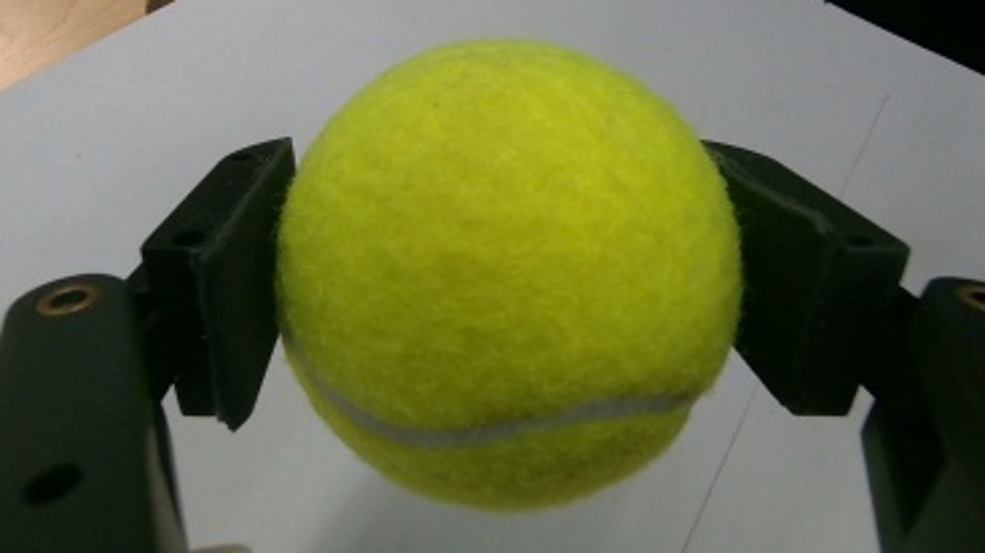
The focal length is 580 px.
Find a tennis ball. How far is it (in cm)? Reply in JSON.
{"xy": [511, 277], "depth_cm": 7.0}
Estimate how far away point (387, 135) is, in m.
0.077
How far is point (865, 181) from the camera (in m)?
0.269
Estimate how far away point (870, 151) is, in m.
0.281
